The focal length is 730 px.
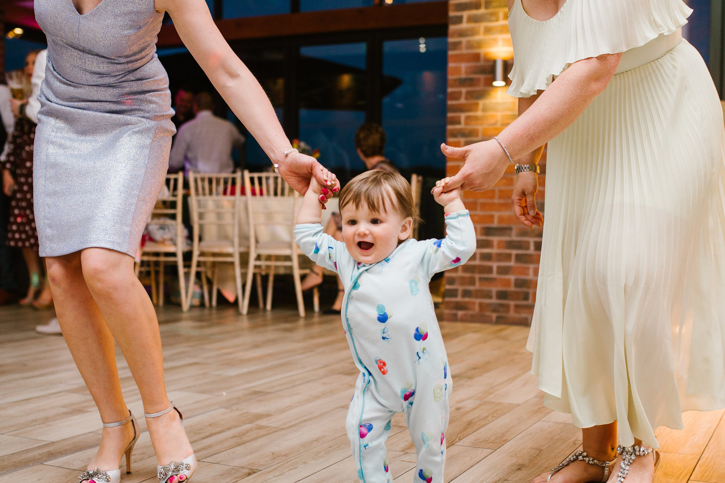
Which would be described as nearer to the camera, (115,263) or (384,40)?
(115,263)

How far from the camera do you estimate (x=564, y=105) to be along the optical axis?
4.72ft

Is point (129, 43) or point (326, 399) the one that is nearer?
point (129, 43)

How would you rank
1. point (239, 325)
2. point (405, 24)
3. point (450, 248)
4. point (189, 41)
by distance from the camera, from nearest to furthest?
point (450, 248)
point (189, 41)
point (239, 325)
point (405, 24)

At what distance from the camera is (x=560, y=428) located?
7.28 ft

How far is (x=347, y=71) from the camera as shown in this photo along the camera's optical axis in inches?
311

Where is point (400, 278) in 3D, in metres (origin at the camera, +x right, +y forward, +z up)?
(0.08, 1.46, -0.08)

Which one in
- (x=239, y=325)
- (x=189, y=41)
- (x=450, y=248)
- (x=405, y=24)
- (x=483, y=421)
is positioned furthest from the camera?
(x=405, y=24)

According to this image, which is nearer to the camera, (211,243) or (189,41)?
(189,41)

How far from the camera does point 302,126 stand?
8.17 m

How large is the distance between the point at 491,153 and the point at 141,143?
0.80 m

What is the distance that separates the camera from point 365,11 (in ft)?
24.9

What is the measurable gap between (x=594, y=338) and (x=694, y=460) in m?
0.64

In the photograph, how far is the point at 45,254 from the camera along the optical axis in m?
1.66

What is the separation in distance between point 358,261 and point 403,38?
6.50 meters

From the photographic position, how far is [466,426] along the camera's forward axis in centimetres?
225

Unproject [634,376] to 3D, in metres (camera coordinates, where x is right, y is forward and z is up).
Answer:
(0.58, 1.52, -0.29)

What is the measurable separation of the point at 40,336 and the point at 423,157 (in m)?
4.50

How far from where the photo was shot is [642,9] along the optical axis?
4.76 feet

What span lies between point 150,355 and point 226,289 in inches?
156

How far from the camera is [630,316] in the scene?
150cm

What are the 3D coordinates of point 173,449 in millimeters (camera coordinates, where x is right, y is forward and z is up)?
(-431, 1674, -474)

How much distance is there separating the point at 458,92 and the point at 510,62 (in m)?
0.38
